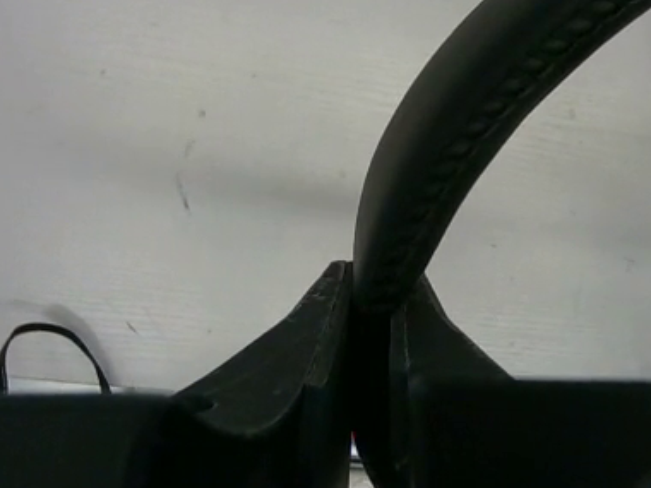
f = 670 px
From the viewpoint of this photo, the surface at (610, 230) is 43.8 centimeters away.
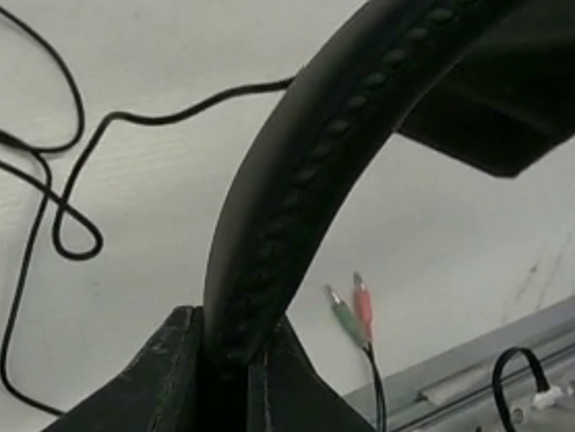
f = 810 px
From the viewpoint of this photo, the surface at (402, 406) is 54.4 centimeters away.
